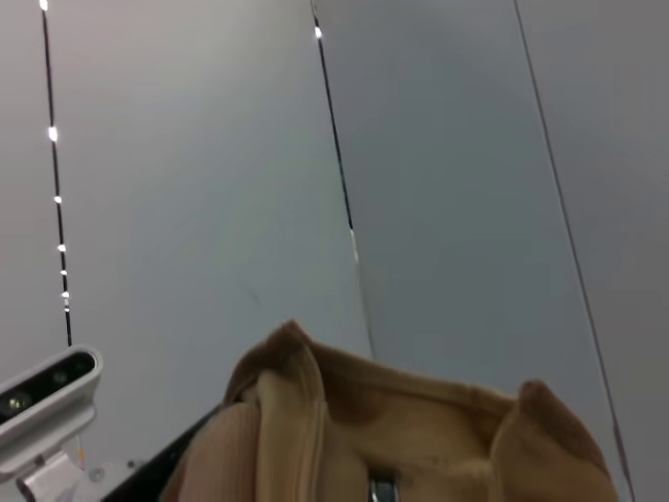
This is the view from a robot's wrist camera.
Q1. Quick check: how far is the spot at [270, 151] from the spot at [338, 198]? Use cm. No need to be exact. Tell me briefly.
A1. Straight line: 12 cm.

Q2. Can you tell me which is farther away, the spot at [81, 415] or the spot at [338, 198]? Answer in a sentence.
A2. The spot at [338, 198] is further.

Q3. Find the real distance, not the image one, between the spot at [108, 384] and the spot at [81, 415]. Use cm. No need to be exact. Answer in a sentence.
A3. That's roughly 47 cm.

Q4. How far is the spot at [361, 319] located from the spot at [573, 159]? Use cm. No need to be exact. Answer in a sentence.
A4. They're about 43 cm apart.

Q5. Guess how far the spot at [361, 319] is from the lens. Use cm. No need to be exact. Answer in a sentence.
A5. It's about 92 cm away.

